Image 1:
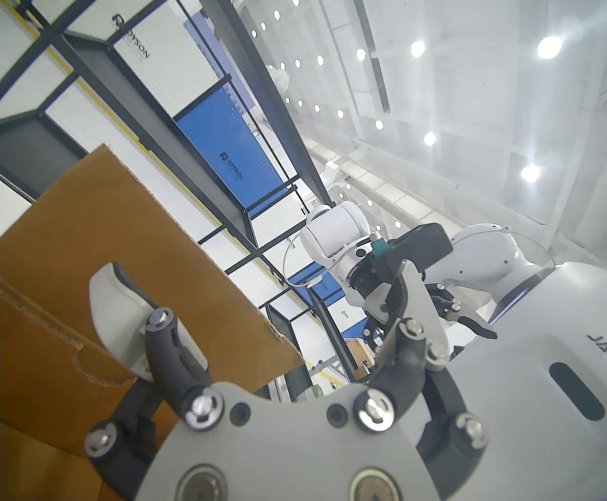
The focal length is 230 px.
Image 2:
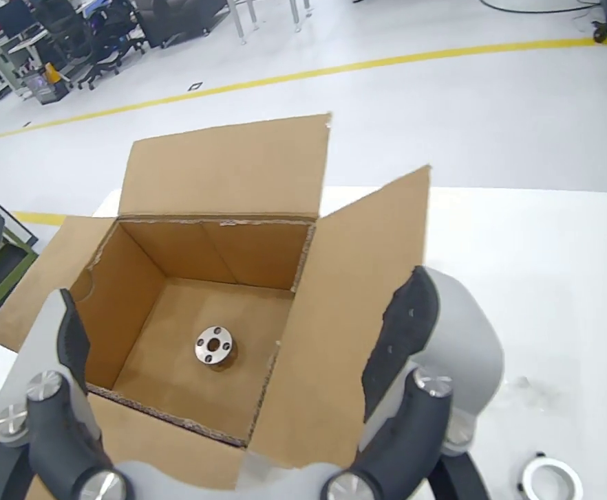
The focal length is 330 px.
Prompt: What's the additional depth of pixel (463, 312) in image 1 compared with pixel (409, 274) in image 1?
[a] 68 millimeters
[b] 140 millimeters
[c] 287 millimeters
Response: b

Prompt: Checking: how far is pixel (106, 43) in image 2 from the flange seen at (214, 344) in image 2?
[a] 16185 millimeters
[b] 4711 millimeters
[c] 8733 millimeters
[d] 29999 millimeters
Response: b

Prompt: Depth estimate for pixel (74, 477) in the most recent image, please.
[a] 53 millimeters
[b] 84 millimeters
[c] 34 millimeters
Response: a

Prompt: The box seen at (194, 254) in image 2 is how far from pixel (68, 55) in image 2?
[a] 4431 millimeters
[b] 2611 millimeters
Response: a

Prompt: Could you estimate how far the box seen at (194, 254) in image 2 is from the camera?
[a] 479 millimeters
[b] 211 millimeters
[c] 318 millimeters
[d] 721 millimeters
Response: a

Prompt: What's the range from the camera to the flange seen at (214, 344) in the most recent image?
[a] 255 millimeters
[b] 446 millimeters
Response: b

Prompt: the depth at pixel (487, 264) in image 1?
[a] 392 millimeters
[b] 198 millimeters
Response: a

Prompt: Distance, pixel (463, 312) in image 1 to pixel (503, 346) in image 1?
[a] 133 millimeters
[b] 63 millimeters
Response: a

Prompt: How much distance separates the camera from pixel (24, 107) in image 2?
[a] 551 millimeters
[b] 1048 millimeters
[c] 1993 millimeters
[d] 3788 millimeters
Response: d

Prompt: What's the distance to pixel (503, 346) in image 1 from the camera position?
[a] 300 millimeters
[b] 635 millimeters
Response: a

